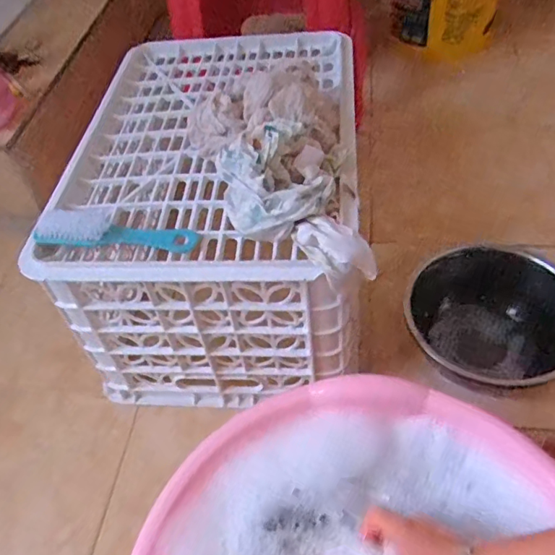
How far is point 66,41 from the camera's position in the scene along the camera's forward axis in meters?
1.526

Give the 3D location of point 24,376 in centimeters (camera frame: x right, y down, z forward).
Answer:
(-35.9, 14.0, 73.3)

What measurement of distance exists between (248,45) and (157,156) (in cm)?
28.9

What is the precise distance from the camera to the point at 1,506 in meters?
0.623

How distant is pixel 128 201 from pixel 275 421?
0.285 m

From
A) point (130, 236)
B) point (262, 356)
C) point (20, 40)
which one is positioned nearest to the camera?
point (130, 236)

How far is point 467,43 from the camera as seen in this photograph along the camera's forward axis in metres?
1.312

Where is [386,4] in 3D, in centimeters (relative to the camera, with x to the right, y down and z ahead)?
(25.8, -64.4, 122.1)

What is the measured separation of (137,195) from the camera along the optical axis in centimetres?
59.1

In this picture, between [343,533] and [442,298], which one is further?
[442,298]

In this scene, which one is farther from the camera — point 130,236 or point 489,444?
point 130,236

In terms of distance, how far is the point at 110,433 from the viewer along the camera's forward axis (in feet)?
2.238

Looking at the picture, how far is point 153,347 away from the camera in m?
0.602

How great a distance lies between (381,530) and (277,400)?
5.75 inches

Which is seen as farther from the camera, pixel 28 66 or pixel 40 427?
pixel 28 66

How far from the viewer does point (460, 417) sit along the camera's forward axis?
48.2 cm

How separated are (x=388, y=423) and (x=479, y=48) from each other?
3.908 feet

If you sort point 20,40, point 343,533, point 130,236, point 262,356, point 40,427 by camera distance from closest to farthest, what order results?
point 343,533 < point 130,236 < point 262,356 < point 40,427 < point 20,40

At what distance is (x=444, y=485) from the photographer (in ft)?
1.548

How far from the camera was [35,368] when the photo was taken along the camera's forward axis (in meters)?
0.739

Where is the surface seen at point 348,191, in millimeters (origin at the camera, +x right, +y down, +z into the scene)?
(75, -90, 543)

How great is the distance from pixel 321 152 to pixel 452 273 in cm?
29.5

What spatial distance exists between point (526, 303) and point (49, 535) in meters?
0.664
